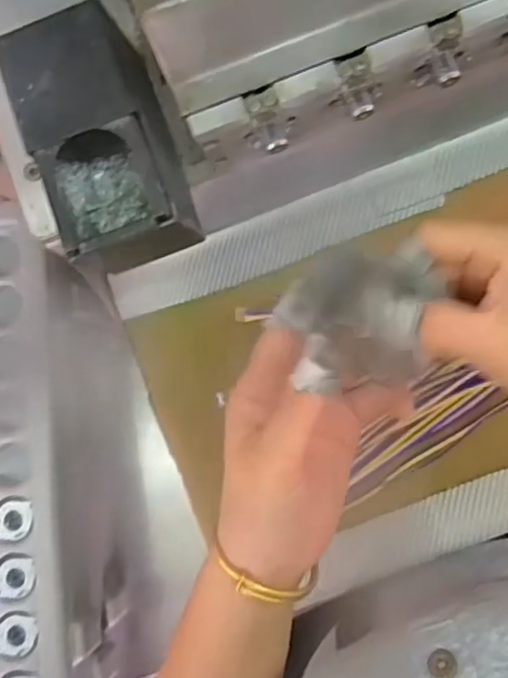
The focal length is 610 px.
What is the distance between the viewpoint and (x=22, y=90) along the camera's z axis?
27.9 cm

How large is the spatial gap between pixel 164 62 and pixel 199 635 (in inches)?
10.41

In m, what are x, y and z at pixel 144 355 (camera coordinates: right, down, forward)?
(-0.076, 0.010, 0.446)

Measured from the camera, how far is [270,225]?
44.1 centimetres

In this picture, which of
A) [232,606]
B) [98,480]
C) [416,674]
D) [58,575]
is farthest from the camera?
[98,480]

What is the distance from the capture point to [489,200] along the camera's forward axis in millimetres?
435

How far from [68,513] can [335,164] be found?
0.293 meters

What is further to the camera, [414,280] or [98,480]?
[98,480]

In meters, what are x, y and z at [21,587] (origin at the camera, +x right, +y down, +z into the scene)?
(-0.150, 0.161, 0.430)

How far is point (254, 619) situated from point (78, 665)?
182 millimetres

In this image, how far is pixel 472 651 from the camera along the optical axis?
0.832ft

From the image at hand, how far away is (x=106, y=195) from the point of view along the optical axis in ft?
1.077

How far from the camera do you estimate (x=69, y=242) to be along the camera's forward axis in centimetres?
27.7

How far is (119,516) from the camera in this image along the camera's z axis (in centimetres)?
51.1

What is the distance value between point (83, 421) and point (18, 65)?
0.259m

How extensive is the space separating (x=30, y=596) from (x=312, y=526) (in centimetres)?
23.9

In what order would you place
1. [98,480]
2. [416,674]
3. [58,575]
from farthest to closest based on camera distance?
[98,480] → [58,575] → [416,674]

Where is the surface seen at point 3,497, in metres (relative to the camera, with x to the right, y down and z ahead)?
(-0.167, 0.105, 0.439)

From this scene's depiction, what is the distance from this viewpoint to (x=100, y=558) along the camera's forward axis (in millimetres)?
475

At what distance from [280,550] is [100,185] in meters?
0.205

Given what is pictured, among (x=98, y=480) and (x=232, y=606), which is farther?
(x=98, y=480)

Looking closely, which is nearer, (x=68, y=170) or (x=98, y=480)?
(x=68, y=170)

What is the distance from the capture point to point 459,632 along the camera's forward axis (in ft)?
0.860
